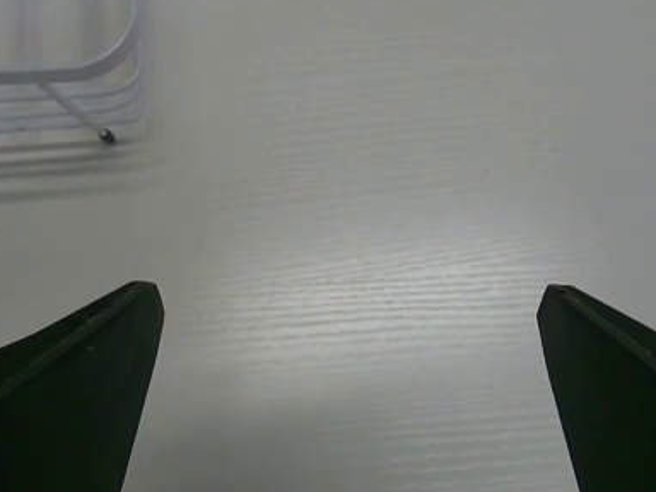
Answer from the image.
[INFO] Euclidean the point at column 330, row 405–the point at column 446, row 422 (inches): 2.1
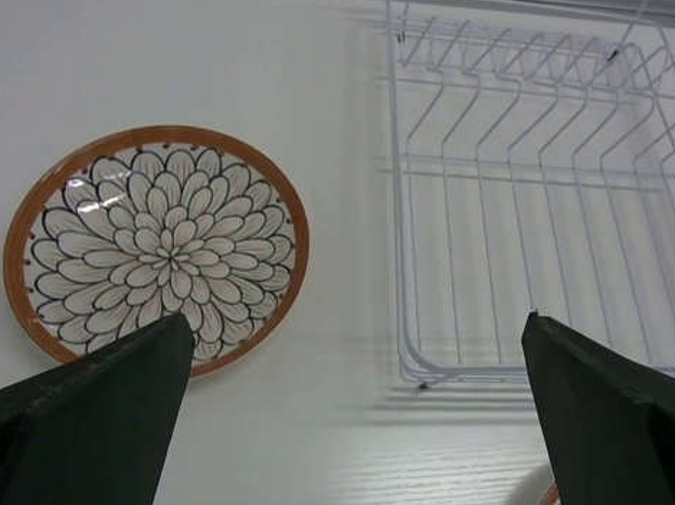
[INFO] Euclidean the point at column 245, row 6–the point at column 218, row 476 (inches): 17.6
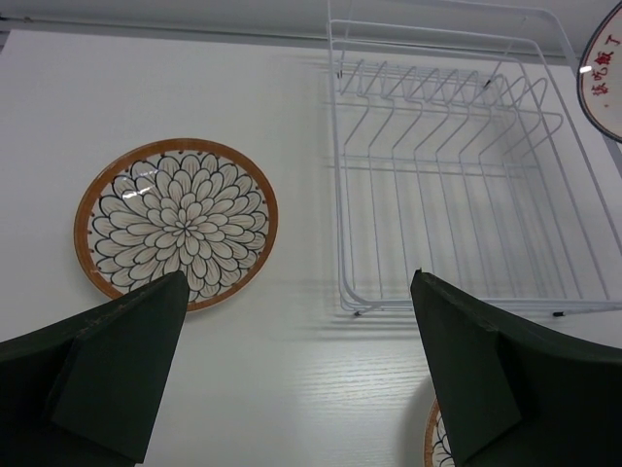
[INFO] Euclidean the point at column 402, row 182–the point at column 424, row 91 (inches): 7.0
